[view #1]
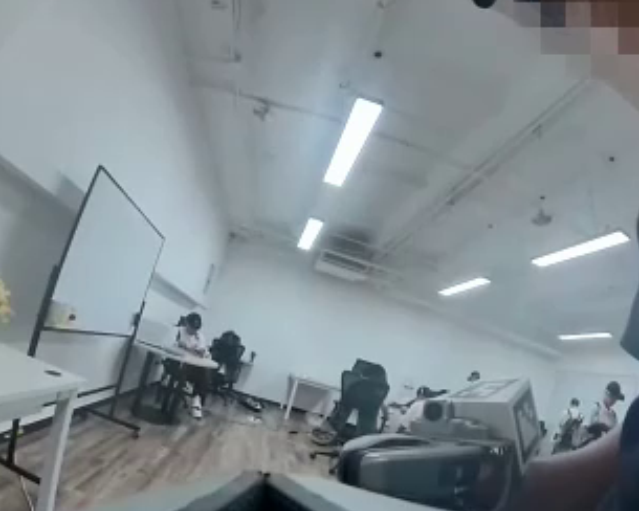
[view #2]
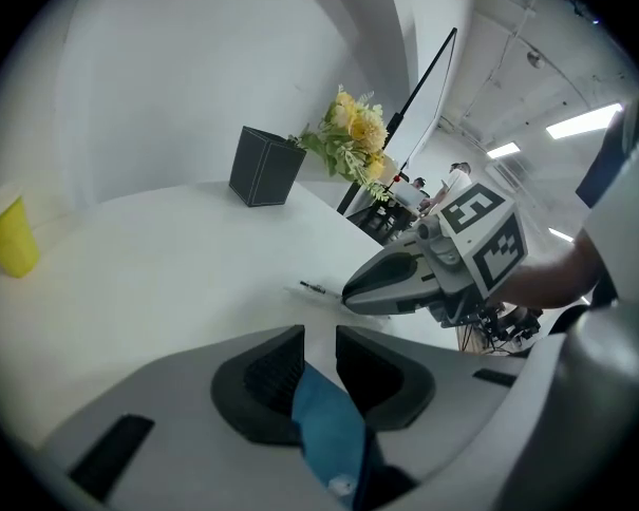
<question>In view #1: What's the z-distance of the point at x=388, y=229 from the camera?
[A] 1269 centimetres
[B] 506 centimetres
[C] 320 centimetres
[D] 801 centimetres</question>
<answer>B</answer>
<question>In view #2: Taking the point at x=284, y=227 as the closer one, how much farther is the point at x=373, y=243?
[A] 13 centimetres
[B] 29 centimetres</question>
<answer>A</answer>
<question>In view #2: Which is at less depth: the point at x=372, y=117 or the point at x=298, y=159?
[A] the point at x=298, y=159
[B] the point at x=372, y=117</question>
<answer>B</answer>
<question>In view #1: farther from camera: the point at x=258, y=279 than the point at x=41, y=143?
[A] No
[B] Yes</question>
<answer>B</answer>
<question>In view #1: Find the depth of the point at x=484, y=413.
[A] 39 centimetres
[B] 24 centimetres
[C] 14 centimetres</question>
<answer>B</answer>
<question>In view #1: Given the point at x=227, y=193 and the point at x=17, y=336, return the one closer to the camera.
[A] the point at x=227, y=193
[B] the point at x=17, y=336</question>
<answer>B</answer>
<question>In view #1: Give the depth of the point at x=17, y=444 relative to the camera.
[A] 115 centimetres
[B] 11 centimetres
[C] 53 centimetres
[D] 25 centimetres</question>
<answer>A</answer>
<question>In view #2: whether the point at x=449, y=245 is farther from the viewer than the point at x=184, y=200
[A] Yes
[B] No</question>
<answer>B</answer>
